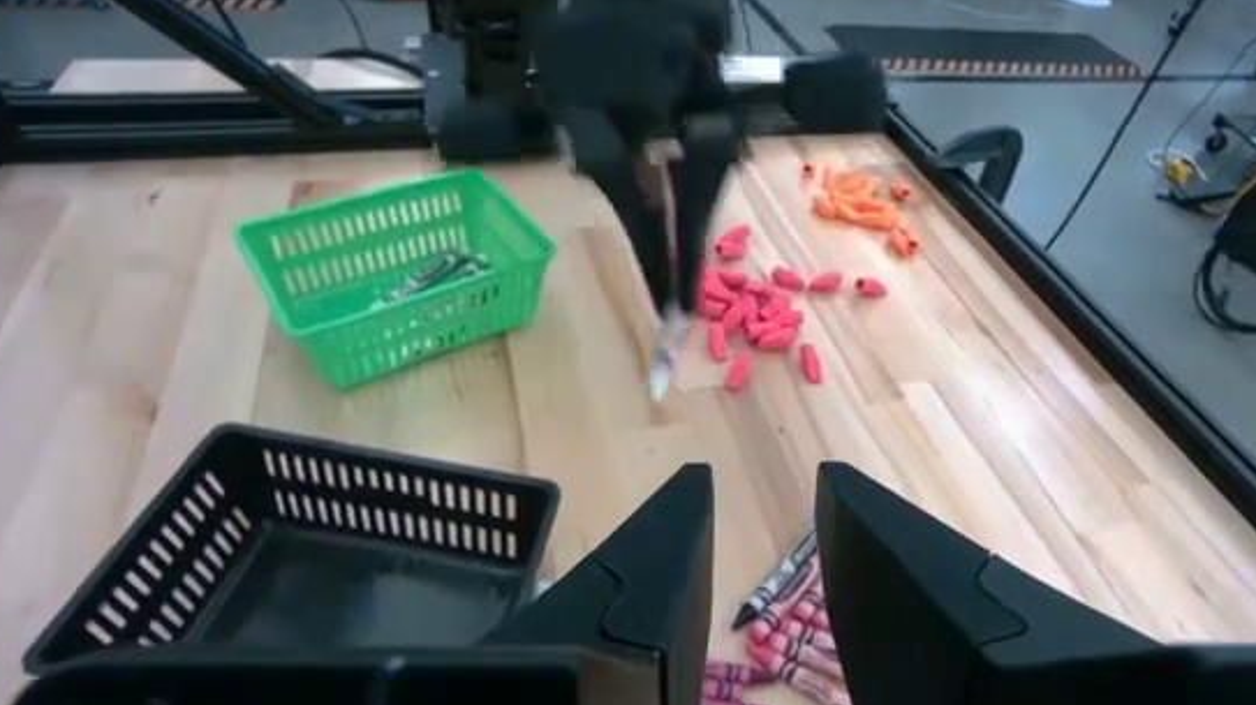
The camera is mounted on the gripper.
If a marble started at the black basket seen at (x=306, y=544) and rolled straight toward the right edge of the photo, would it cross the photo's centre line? yes
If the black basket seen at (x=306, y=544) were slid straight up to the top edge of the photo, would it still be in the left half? yes
